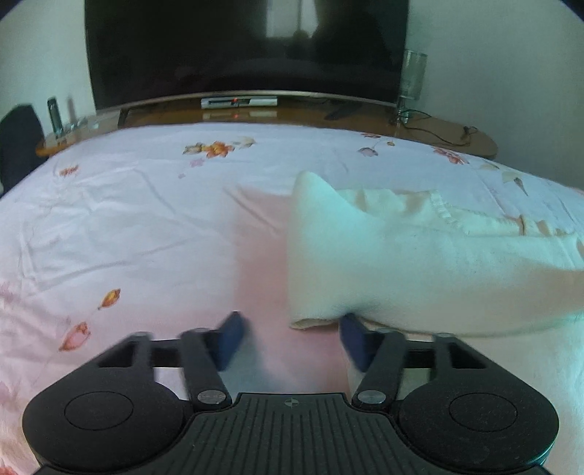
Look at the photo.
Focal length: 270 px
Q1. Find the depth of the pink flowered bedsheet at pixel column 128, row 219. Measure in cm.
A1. ~23.0 cm.

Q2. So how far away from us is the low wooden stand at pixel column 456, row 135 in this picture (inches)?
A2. ~31.5 in.

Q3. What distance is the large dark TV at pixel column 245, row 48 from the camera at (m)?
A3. ~0.685 m.

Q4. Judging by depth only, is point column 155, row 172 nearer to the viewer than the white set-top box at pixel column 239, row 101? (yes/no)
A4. Yes.

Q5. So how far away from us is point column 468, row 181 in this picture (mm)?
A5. ~342 mm.

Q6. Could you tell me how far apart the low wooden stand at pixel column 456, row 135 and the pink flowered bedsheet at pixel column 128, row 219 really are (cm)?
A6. ~102.6 cm.

